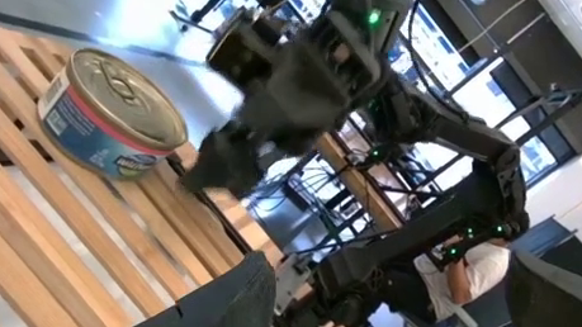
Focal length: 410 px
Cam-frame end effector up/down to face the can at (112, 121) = up
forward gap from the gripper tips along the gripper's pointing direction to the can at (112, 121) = 162 millimetres
